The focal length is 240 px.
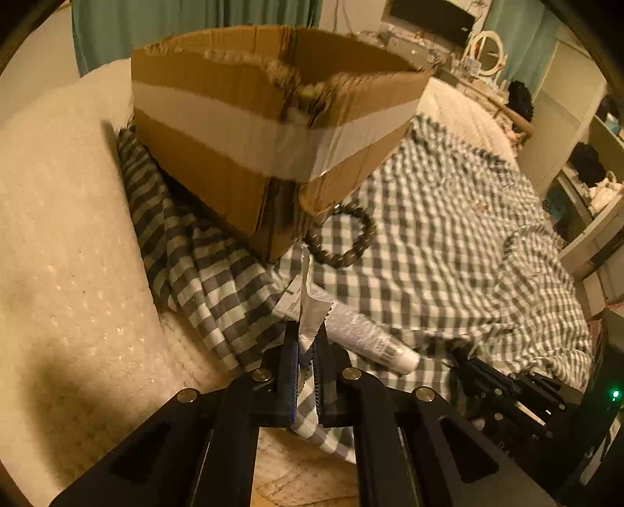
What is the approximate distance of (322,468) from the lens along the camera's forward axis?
137 millimetres

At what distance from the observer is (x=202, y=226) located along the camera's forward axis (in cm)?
18.0

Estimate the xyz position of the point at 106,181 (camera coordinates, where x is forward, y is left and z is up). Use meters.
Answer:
(0.114, 0.133, 0.057)

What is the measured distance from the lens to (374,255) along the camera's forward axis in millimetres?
220

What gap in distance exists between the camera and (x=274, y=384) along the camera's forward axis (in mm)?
74

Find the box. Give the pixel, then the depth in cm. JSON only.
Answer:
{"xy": [250, 129], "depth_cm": 9.5}

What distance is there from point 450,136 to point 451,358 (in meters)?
0.409

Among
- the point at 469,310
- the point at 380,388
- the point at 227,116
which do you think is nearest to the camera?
the point at 380,388

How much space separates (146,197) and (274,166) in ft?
0.450

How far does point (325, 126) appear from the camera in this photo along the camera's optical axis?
0.086 meters

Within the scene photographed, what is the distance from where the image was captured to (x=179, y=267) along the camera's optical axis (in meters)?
0.153

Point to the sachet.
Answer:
(308, 312)

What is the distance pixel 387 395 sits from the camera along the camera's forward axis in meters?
0.064

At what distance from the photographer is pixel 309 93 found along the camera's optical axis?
0.238ft

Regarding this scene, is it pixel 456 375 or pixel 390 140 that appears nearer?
pixel 456 375

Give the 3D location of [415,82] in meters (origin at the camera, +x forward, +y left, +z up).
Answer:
(0.145, -0.097, 0.159)

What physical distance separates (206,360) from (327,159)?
156mm

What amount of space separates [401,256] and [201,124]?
204mm

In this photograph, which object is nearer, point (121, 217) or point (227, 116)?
point (227, 116)
